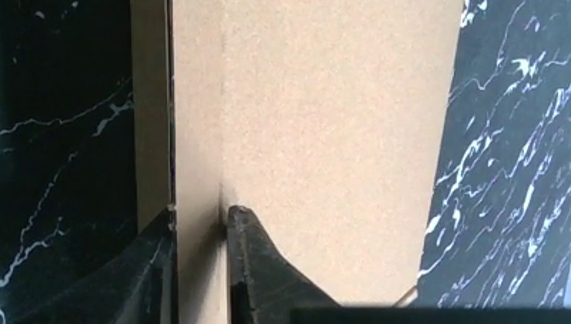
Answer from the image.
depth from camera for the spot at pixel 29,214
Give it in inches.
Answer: About 5.7 inches.
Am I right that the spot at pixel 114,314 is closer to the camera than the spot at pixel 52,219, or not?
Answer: Yes.
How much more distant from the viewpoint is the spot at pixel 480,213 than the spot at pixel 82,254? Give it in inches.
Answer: About 10.3 inches.
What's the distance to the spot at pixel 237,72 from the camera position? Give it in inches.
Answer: About 6.3 inches.
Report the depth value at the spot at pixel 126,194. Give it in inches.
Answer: About 6.5 inches.
